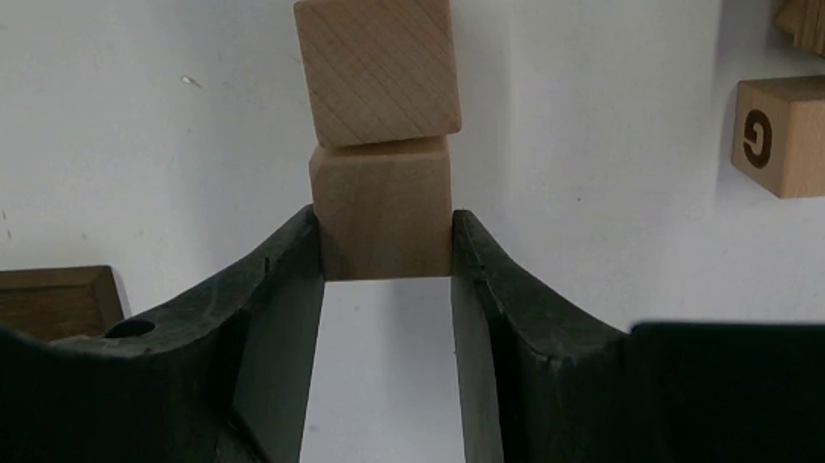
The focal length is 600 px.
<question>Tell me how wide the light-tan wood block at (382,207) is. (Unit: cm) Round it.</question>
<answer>3 cm</answer>
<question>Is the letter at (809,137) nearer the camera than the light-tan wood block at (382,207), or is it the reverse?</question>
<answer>the light-tan wood block</answer>
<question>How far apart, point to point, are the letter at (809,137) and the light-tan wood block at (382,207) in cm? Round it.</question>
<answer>13 cm</answer>
